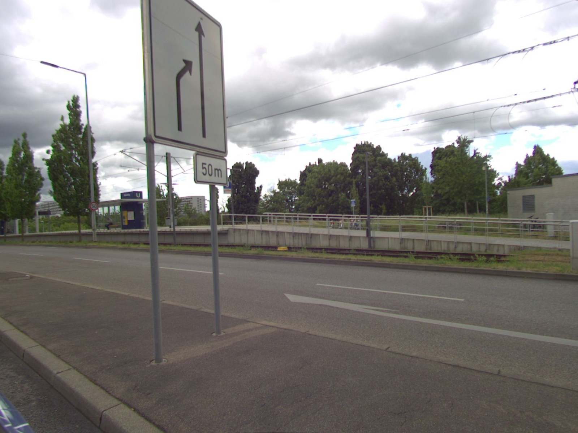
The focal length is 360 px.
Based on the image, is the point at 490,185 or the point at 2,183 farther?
the point at 2,183

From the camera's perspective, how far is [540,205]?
27.8 meters

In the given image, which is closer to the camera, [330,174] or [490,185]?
[490,185]

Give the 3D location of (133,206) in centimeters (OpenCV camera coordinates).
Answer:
(-1477, -96, 3382)

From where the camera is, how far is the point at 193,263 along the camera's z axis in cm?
1254

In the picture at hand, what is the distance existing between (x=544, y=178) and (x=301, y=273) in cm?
4163

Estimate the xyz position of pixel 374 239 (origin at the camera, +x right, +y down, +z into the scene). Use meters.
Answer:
(4.24, 1.08, 18.02)

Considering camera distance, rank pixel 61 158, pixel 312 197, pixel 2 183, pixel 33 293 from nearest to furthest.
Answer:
pixel 33 293
pixel 61 158
pixel 2 183
pixel 312 197

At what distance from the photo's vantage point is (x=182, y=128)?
3.67 meters

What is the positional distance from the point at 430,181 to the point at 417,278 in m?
34.5

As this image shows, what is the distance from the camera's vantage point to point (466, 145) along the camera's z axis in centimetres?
3129

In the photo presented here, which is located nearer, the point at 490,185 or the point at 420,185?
the point at 490,185

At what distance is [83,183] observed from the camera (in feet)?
82.3

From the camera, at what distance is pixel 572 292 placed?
21.8 ft

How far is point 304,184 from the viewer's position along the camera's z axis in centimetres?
5096

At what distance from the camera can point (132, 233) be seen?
29882 millimetres

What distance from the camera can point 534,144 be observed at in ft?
139

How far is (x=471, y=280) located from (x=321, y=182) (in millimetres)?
37392

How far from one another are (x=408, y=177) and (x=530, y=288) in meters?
44.7

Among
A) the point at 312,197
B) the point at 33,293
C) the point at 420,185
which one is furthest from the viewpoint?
the point at 312,197

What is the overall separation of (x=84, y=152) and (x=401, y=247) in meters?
22.5

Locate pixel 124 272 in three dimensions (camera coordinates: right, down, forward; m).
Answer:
(-5.04, 1.67, 10.90)

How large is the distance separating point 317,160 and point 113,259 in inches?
1564
